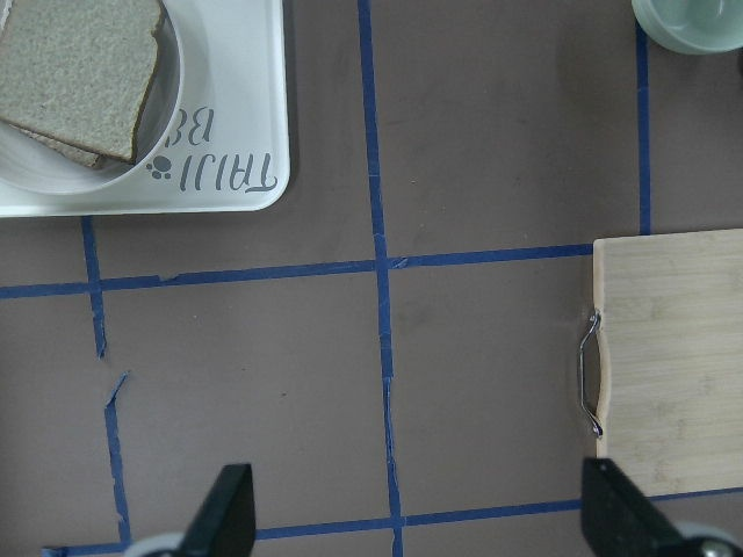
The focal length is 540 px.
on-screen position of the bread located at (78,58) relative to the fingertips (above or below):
above
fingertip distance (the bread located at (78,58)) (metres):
0.394
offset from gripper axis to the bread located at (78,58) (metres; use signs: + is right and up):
(-0.230, 0.192)
